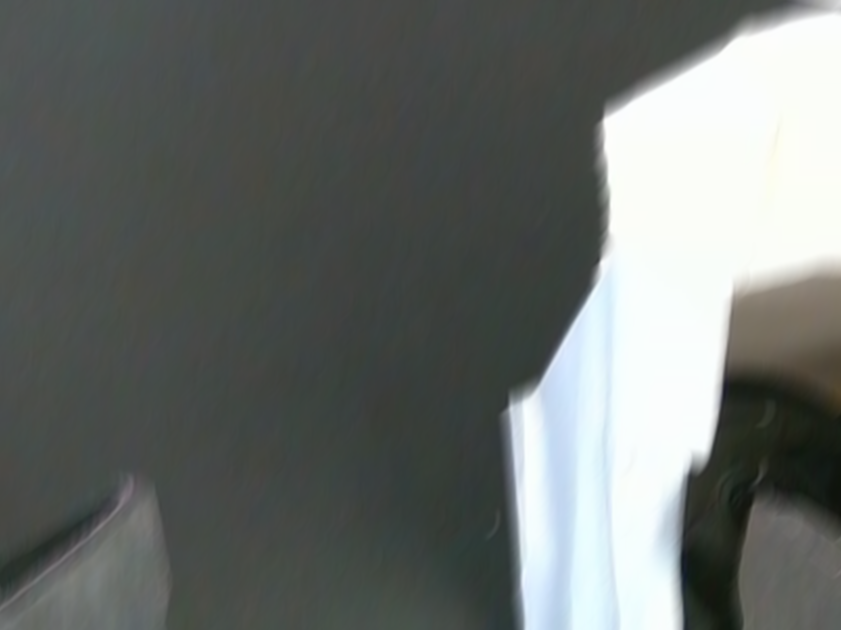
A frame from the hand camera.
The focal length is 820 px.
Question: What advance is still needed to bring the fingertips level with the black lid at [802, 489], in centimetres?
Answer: roughly 8.9 centimetres

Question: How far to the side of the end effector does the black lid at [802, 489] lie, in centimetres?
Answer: 8.6 centimetres right

